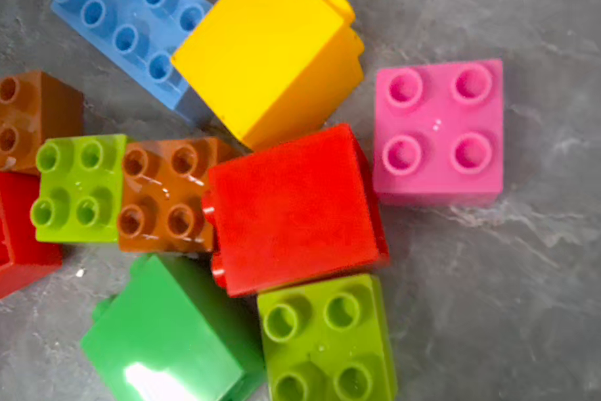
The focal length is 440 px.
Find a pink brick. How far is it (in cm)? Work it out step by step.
Pixel: (438, 104)
Endpoints: (375, 131), (502, 132)
Size in the image = √((502 - 375)² + (132 - 131)²) = 127 px
Physical size ≈ 3.1 cm
Distance from the camera = focal length · physical size / size in the image = 440 · 3.1 / 127 = 10.7 cm
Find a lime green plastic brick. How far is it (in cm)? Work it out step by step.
Pixel: (324, 323)
Endpoints: (265, 360), (388, 340)
Size in the image = √((388 - 265)² + (360 - 340)²) = 125 px
Physical size ≈ 3.2 cm
Distance from the camera = focal length · physical size / size in the image = 440 · 3.2 / 125 = 11.3 cm
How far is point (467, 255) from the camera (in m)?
0.124
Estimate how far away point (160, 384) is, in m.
0.111
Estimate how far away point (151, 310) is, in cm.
11.4
